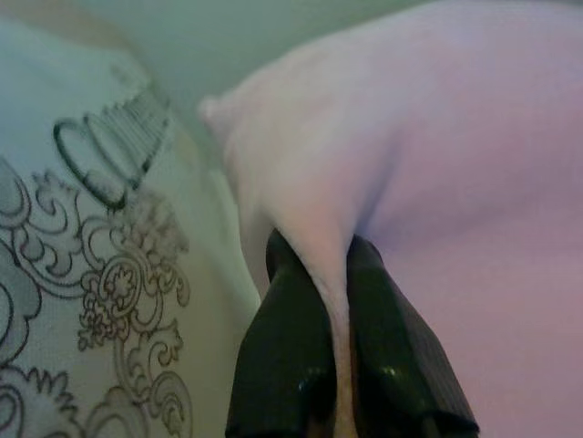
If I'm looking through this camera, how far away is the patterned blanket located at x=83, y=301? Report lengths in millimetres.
186
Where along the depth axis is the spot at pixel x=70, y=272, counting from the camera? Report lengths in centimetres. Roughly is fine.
18
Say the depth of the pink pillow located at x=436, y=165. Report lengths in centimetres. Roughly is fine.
11
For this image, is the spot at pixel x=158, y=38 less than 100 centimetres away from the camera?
yes
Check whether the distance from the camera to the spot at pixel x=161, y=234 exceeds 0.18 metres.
yes
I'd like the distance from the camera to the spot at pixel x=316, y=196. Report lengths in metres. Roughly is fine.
0.08
